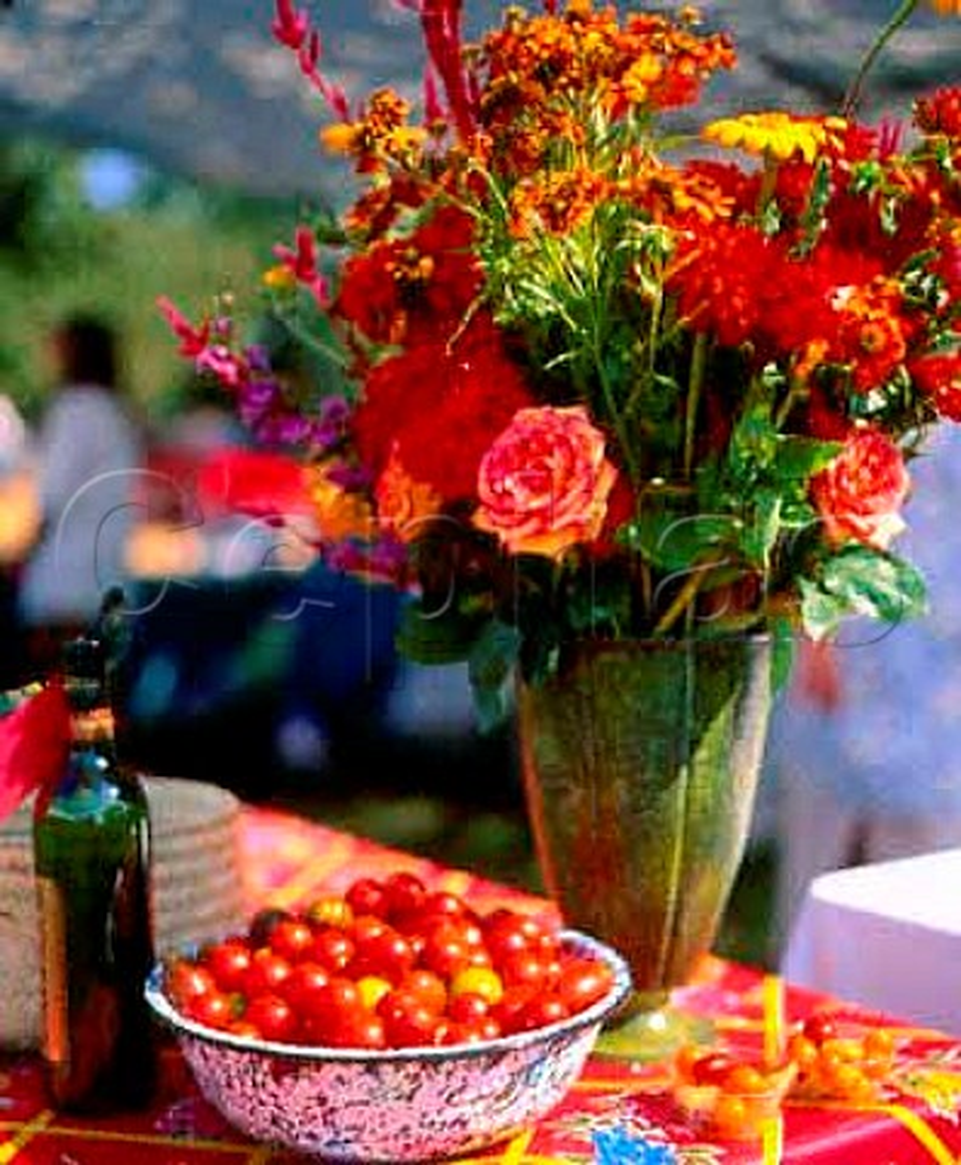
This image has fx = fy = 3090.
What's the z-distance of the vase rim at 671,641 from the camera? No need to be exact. It's 180 centimeters away.
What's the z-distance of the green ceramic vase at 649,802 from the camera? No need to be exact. It's 182 centimeters away.
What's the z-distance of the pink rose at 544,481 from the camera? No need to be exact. It's 172 centimeters away.
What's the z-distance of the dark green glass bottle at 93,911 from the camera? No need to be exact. It's 172 centimeters away.
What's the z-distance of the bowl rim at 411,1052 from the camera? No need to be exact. It's 159 centimeters away.
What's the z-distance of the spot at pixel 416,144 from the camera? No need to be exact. It's 180 centimeters away.
